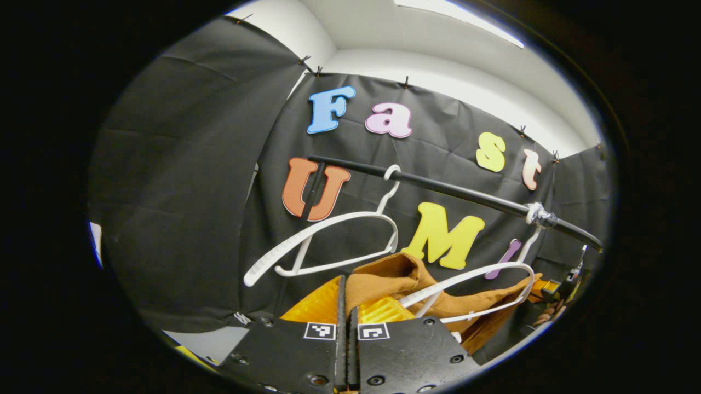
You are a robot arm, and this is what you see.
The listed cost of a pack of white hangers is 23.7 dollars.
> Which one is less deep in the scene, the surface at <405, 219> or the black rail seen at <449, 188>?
black rail seen at <449, 188>
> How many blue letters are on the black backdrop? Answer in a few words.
One blue letter.
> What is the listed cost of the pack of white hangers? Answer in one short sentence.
The pack of white hangers costs 23.7 dollars.
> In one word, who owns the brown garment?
Unknown
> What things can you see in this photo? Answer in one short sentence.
I can see colorful letters on a black cloth backdrop, a black rail, white hangers, a brown garment and a black gripper.
